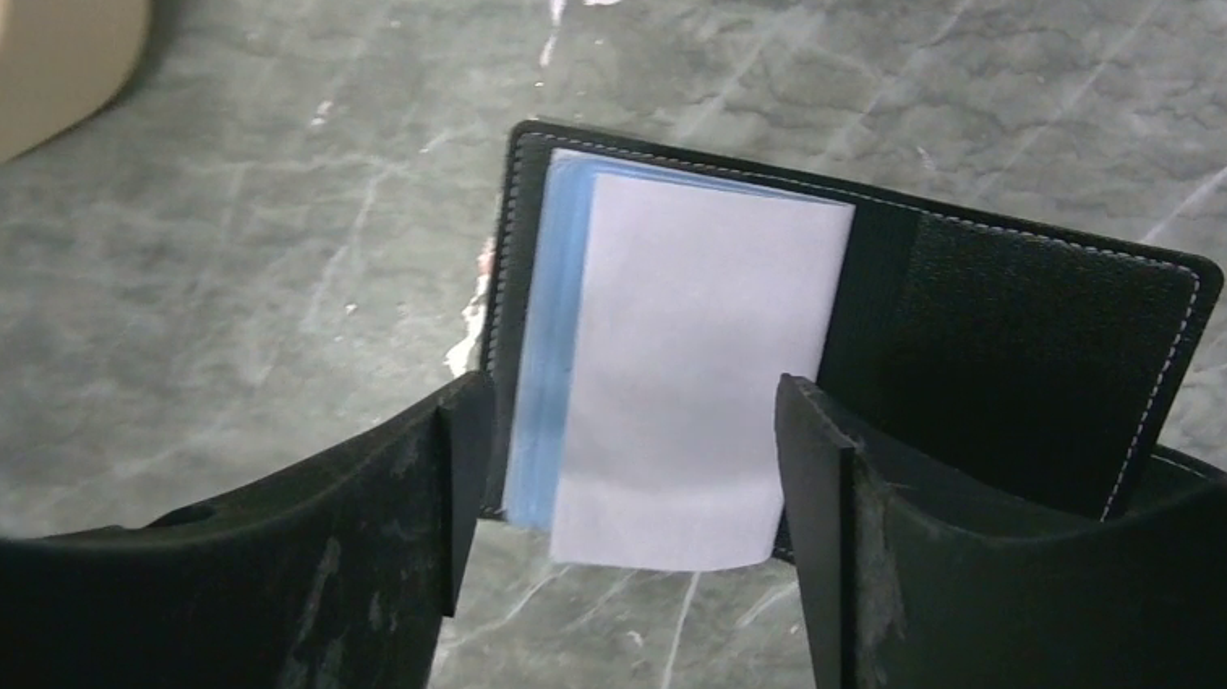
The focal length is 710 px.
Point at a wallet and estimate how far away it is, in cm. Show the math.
Position in the image: (702, 273)
Opposite edges: (487, 327), (1147, 459)
Size in pixels = sqrt((1147 - 487)^2 + (459 - 327)^2) = 673 px
Actual size: about 15.4 cm
Distance from the camera = focal length * actual size / size in pixels = 710 * 15.4 / 673 = 16.2 cm
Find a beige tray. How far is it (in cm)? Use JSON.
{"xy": [68, 8], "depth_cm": 13.8}
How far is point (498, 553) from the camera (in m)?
0.20
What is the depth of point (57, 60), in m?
0.14
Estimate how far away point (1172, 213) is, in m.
0.17
